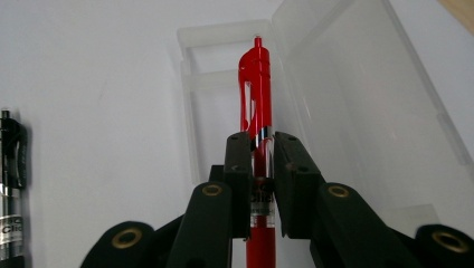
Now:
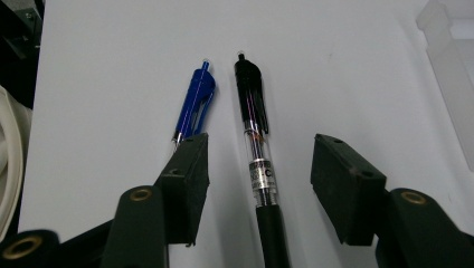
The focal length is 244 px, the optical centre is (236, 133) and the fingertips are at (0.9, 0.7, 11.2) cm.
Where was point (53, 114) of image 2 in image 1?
out of view
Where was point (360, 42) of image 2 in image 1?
[130, 79]
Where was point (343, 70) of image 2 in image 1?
[110, 110]
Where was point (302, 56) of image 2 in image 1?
[73, 100]
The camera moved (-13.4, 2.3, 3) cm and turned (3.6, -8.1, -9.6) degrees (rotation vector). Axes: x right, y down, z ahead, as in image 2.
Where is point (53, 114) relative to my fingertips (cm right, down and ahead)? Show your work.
Same point in image 1: out of view, so can't triangulate
Depth ≈ 15.3 cm
Right of the camera = (x - centre x) · depth / focal length = (53 - 236) · 15.3 / 244 = -11.5 cm
Down from the camera = (y - centre y) · depth / focal length = (114 - 133) · 15.3 / 244 = -1.2 cm
From the fingertips = (right, down, depth) - fingertips = (-11.5, -1.2, 15.3) - (0.9, 0.7, 11.2) = (-12.4, -1.9, 4.1) cm
Between the fingers? no
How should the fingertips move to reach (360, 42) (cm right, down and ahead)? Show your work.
Same point in image 1: (130, 79)
Lens distortion: small
Without the rotation = (130, 79) rotated by (-3.6, 8.1, 9.6) degrees = (178, 84)
Shift in x = 178 - 360 = -182 px
Pixels from centre = 178 - 236 = -58 px
Depth = (focal length · move right - pixels from centre · move ahead) / shift = (244 · (-13.4) - (-58) · 3) / (-182) = (-3269.6 - (-174)) / (-182) = -3095.6 / (-182) = 17.0 cm
Right of the camera = (x - centre x) · depth / focal length = (360 - 236) · 17.0 / 244 = 8.6 cm
Down from the camera = (y - centre y) · depth / focal length = (42 - 133) · 17.0 / 244 = -6.3 cm
From the fingertips = (right, down, depth) - fingertips = (8.6, -6.3, 17.0) - (0.9, 0.7, 11.2) = (7.7, -7.0, 5.8) cm
Between the fingers? no
